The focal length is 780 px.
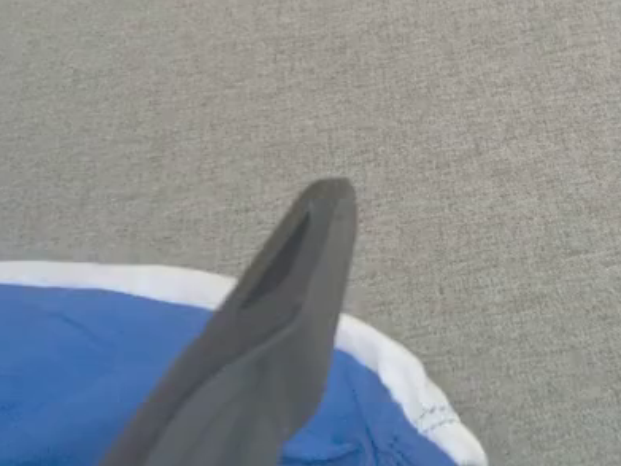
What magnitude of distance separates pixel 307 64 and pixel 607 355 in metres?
0.14

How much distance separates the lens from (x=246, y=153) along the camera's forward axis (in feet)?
0.84

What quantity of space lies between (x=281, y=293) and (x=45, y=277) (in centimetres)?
17.5

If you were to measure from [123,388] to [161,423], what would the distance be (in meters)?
0.14

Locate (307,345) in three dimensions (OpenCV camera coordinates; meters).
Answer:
(0.000, 0.012, 0.088)

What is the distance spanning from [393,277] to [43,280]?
102 millimetres

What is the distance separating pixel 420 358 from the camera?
204 mm

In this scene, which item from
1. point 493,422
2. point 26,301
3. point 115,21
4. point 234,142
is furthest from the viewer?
point 115,21

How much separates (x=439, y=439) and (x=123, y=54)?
0.19m

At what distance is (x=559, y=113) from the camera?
22.6cm

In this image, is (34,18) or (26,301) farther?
(34,18)

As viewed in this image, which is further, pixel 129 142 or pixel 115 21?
pixel 115 21

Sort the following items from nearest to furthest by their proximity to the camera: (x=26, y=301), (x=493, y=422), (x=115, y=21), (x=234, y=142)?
(x=493, y=422) < (x=26, y=301) < (x=234, y=142) < (x=115, y=21)

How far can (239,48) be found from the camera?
0.930 ft

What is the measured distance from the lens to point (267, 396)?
0.08 m

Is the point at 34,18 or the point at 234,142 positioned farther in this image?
the point at 34,18

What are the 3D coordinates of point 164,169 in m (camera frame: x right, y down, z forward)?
(-0.044, -0.021, 0.264)

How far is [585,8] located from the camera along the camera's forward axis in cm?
24.3

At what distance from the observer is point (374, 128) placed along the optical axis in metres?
0.24

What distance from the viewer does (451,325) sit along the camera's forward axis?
0.21 m

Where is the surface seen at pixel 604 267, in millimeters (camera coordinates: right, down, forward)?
(77, 10, 199)

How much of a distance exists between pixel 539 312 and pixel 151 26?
0.19m

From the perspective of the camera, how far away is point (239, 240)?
0.24m
